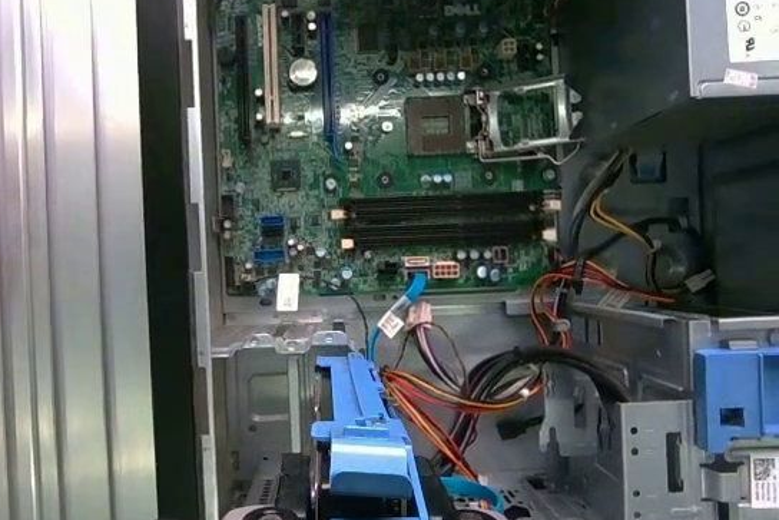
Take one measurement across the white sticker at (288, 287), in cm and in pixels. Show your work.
Actual span ≈ 2.4 cm
Edges: (287, 312), (289, 274)
Span in pixels = √((289 - 287)² + (312 - 274)²) = 38 px
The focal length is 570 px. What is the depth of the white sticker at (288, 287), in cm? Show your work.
Depth = focal length · actual span / span in pixels = 570 · 2.4 / 38 = 36.0 cm
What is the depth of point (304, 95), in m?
0.411
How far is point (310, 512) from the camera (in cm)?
12.0
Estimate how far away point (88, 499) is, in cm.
43.5
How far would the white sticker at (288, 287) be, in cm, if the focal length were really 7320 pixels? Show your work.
Depth = focal length · actual span / span in pixels = 7320 · 2.4 / 38 = 462.3 cm
